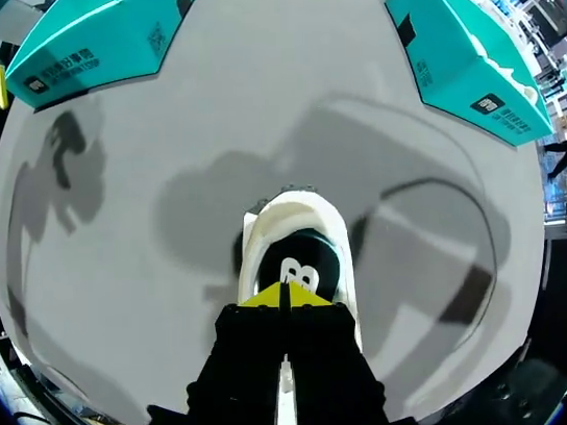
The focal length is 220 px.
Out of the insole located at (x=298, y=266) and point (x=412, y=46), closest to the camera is the insole located at (x=298, y=266).
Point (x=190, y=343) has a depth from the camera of 21cm.
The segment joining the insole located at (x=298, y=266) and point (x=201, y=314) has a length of 14cm.
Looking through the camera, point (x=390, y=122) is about 26cm away.
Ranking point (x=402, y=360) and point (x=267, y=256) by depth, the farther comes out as point (x=402, y=360).
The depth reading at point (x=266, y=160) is 24cm.
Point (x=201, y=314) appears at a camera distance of 22cm.
